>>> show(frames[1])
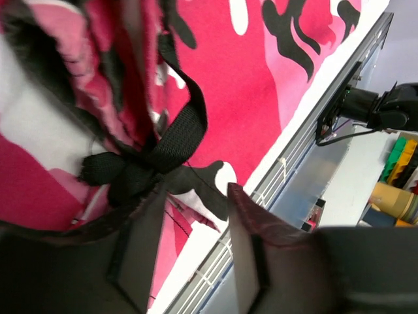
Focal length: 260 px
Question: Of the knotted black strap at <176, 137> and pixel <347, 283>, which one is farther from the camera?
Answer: the knotted black strap at <176, 137>

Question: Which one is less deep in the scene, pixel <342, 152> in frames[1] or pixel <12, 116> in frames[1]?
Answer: pixel <12, 116> in frames[1]

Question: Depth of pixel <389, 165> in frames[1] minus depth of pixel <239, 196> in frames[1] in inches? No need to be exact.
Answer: 96in

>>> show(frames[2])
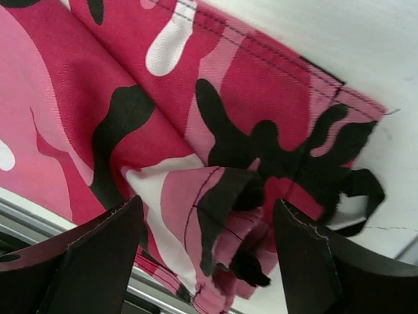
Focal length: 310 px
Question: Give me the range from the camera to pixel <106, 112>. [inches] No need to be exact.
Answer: 7in

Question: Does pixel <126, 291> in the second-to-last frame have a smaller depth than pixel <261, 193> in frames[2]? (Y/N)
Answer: Y

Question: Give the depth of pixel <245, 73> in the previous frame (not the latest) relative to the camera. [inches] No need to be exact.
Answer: 7in

